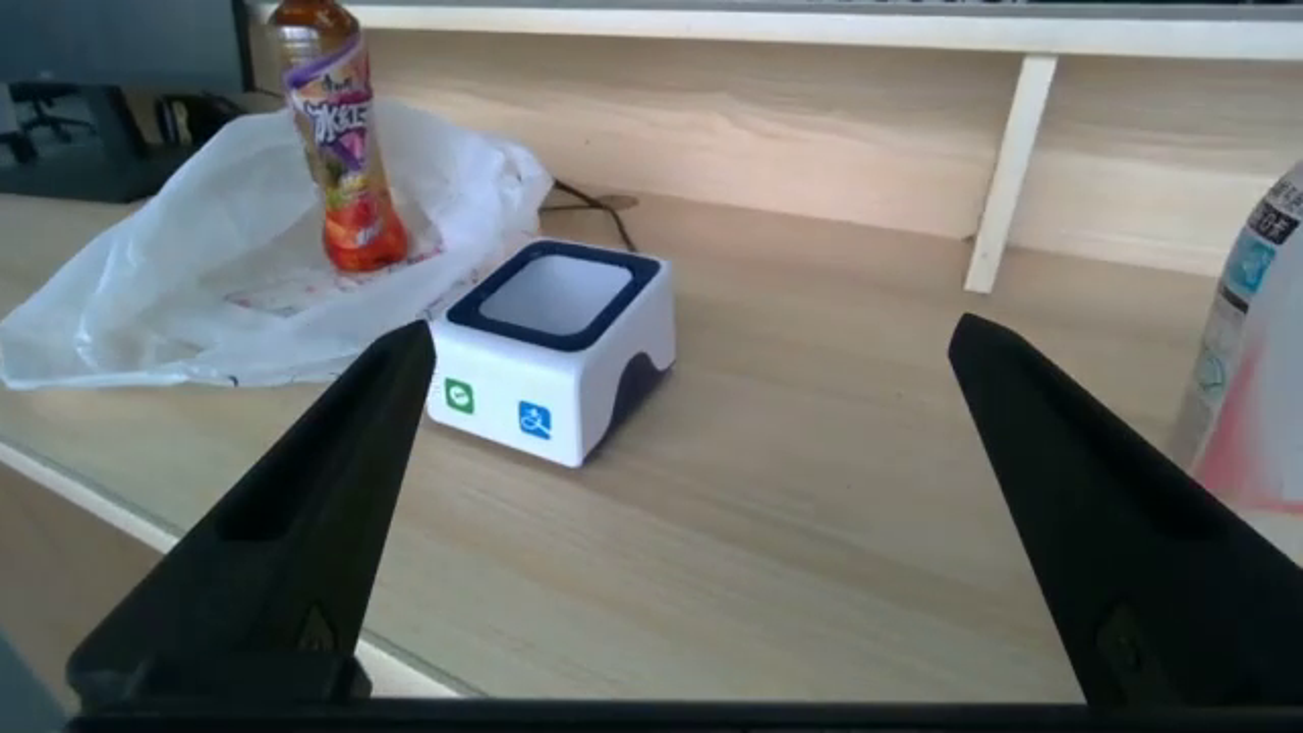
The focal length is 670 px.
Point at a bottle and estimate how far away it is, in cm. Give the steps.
Pixel: (355, 196)
Opposite edges: (304, 140), (373, 125)
Apparent size = sqrt((373 - 304)^2 + (140 - 125)^2) = 71 px
Actual size ≈ 5.1 cm
Distance from the camera = focal length * actual size / apparent size = 670 * 5.1 / 71 = 48.1 cm
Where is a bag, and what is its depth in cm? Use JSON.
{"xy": [200, 296], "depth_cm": 50.4}
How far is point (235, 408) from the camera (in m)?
0.393
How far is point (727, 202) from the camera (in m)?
0.660
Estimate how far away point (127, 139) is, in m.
0.819
